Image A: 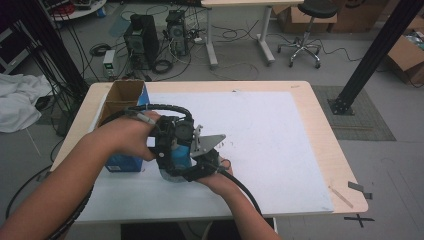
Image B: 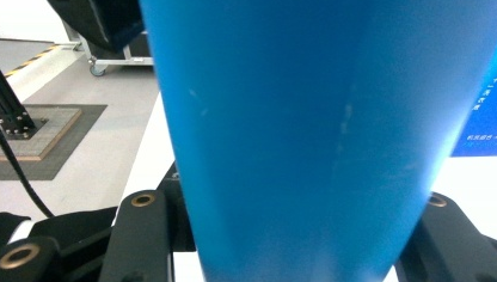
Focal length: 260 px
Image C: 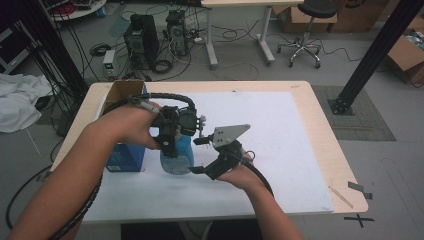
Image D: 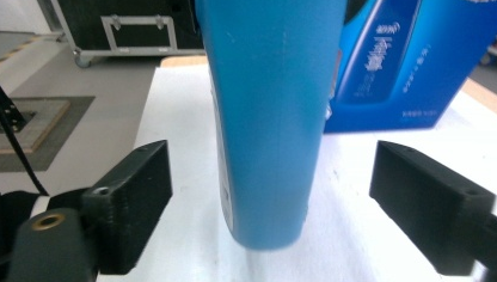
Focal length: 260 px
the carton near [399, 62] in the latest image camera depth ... 26.9 cm
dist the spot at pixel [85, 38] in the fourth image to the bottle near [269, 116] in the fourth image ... 212.9 cm
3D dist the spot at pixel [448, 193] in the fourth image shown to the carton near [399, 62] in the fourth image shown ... 23.4 cm
